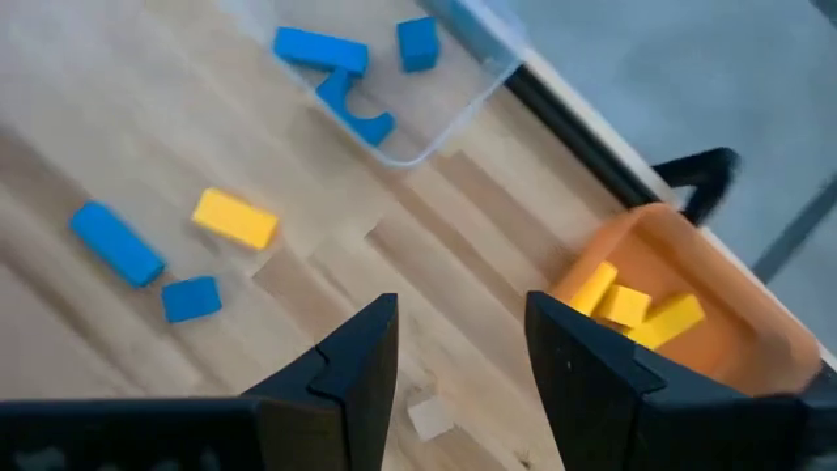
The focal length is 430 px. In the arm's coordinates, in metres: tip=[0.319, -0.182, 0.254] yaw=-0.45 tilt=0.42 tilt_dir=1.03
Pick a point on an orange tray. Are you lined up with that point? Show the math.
Orange tray: at (748, 347)
Spot straight below the gripper: (426, 277)
Offset right in the picture ≈ 0.293 m
Offset up in the picture ≈ -0.064 m
Picture right, in the arm's axes = (cos(yaw), sin(yaw)) = (cos(-0.45), sin(-0.45)) = (0.900, -0.435)
Picture up, in the arm's axes = (-sin(yaw), cos(yaw)) = (0.435, 0.900)
Move = offset right × picture right + offset up × picture up = 0.293 × (0.900, -0.435) + (-0.064) × (0.435, 0.900) = (0.236, -0.185) m
Goal = tip + move = (0.319, -0.182) + (0.236, -0.185) = (0.555, -0.367) m
Distance to move = √(0.236² + (-0.185)²) = 0.300 m
Lined up (within 0.02 m)? 0.300 ≥ 0.02, so no
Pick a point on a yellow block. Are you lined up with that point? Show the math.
Yellow block: at (225, 215)
Spot straight below the gripper: (426, 277)
Offset right in the picture ≈ -0.166 m
Offset up in the picture ≈ 0.050 m
Picture right, in the arm's axes = (cos(yaw), sin(yaw)) = (cos(-0.45), sin(-0.45)) = (0.900, -0.435)
Picture up, in the arm's axes = (-sin(yaw), cos(yaw)) = (0.435, 0.900)
Move = offset right × picture right + offset up × picture up = -0.166 × (0.900, -0.435) + 0.050 × (0.435, 0.900) = (-0.128, 0.117) m
Goal = tip + move = (0.319, -0.182) + (-0.128, 0.117) = (0.191, -0.065) m
Distance to move = √((-0.128)² + 0.117²) = 0.173 m
Lined up (within 0.02 m)? 0.173 ≥ 0.02, so no
